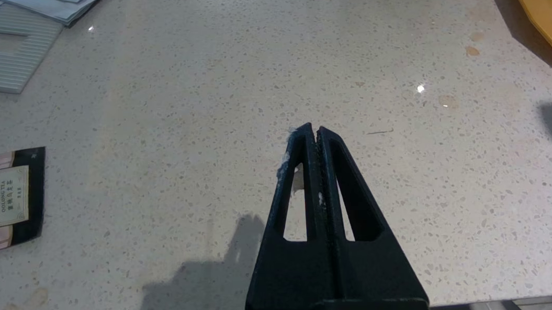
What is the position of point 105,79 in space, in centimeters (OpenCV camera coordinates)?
(-17.1, -7.6, 34.2)

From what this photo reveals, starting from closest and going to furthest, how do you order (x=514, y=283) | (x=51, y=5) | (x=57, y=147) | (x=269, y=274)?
(x=269, y=274)
(x=514, y=283)
(x=57, y=147)
(x=51, y=5)

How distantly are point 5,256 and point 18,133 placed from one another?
0.380 feet

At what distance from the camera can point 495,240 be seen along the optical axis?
0.844 ft

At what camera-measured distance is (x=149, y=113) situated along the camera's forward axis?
32.2cm

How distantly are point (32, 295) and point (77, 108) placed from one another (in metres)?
0.17

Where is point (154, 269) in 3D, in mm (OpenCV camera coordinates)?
(-91, 86, 257)

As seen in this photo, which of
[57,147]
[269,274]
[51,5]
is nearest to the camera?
[269,274]

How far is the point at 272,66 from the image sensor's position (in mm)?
345

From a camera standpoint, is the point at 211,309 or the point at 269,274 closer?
the point at 269,274

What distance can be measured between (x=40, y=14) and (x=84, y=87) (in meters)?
0.12

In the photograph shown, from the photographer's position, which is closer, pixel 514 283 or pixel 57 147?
pixel 514 283

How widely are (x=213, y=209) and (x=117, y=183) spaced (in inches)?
3.43

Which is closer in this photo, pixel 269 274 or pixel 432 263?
pixel 269 274

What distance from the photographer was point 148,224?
27.3cm

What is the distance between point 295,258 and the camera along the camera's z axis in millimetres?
83

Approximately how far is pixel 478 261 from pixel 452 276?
2.5 cm

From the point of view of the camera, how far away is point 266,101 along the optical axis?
0.32m

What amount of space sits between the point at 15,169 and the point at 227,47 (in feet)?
0.74

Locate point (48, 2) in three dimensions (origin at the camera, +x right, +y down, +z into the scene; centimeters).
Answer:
(-25.7, -17.3, 38.4)

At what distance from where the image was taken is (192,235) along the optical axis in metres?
0.27

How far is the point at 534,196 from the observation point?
27.2 centimetres

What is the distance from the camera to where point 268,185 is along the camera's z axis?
11.19 inches
